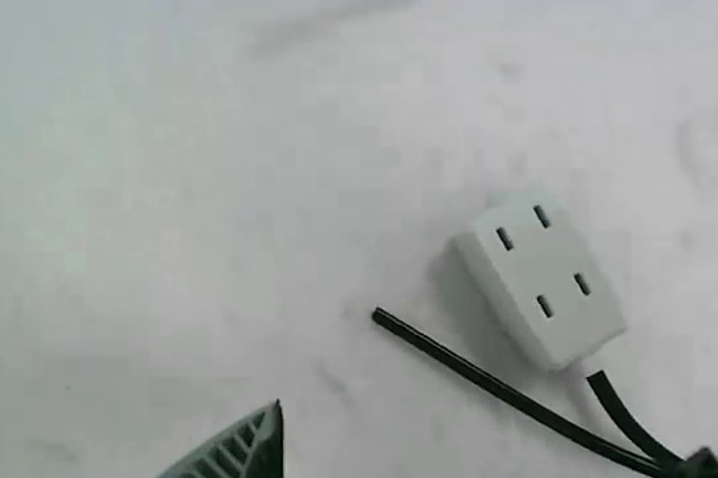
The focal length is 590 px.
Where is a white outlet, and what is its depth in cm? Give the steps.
Position in the image: (531, 262)
Opposite edges: (495, 207), (588, 354)
Size in the image = √((588 − 495)² + (354 − 207)²) = 174 px
Actual size ≈ 4.7 cm
Distance from the camera = focal length × actual size ÷ size in the image = 590 × 4.7 ÷ 174 = 15.9 cm
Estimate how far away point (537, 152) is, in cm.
16.4
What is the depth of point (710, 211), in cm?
16.5
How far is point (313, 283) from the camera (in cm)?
17.1
